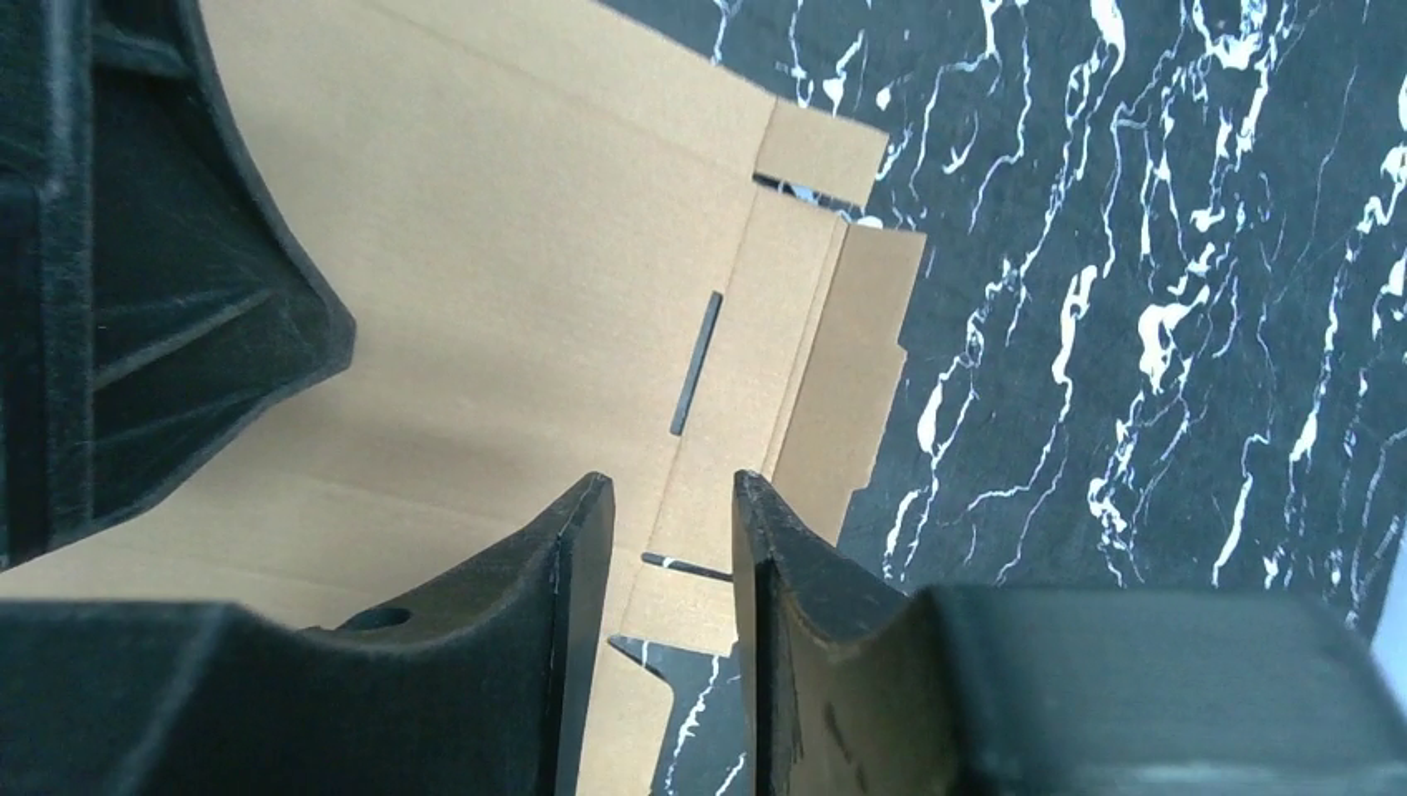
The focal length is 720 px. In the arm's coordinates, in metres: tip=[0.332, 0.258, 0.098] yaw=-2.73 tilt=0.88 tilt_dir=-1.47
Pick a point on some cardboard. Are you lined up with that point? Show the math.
Cardboard: pixel (510, 156)
Spot straight below the gripper: (583, 448)
Error right in the image ≈ -0.021 m
Error up in the image ≈ 0.089 m
Image right, in the arm's axes = (cos(yaw), sin(yaw)) = (cos(-2.73), sin(-2.73)) = (-0.916, -0.400)
Image up, in the arm's axes = (-sin(yaw), cos(yaw)) = (0.400, -0.916)
Move = error right × image right + error up × image up = -0.021 × (-0.916, -0.400) + 0.089 × (0.400, -0.916) = (0.055, -0.073) m
Target = tip + move = (0.332, 0.258) + (0.055, -0.073) = (0.387, 0.185) m
Distance to move = √(0.055² + (-0.073)²) = 0.091 m
Lined up (within 0.02 m)? 0.091 ≥ 0.02, so no
